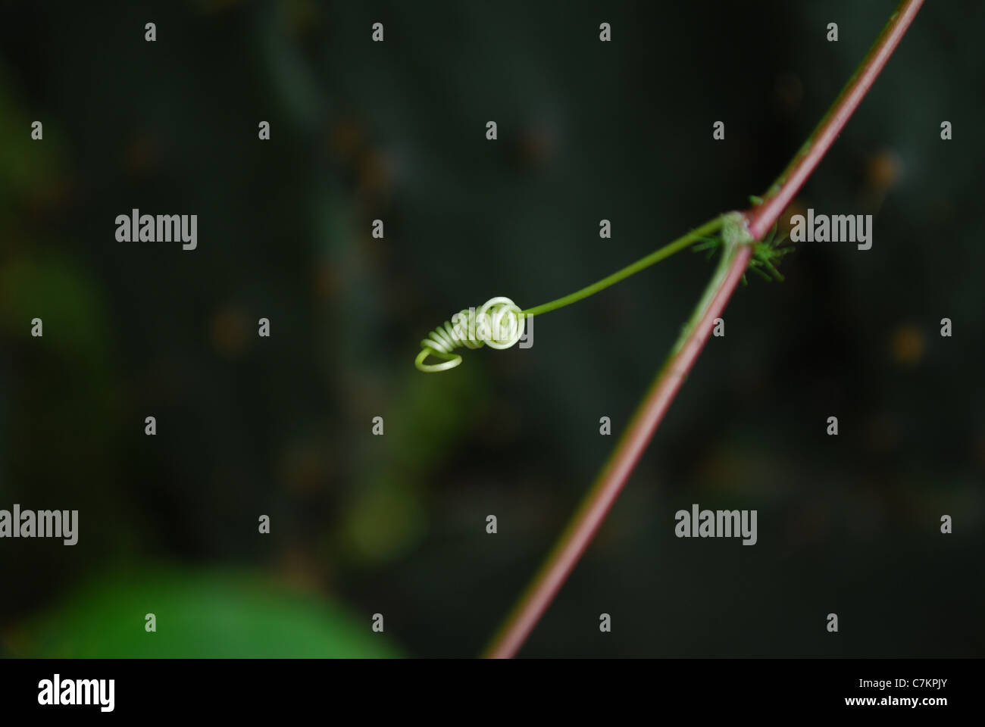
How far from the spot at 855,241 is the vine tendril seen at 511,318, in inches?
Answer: 4.3
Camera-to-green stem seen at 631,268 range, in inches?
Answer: 6.5
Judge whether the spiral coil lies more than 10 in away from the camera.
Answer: No.
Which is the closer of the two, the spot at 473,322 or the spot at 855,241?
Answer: spot at 473,322
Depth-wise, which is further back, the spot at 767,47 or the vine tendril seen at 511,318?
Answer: spot at 767,47
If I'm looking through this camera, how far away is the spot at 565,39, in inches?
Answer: 10.2
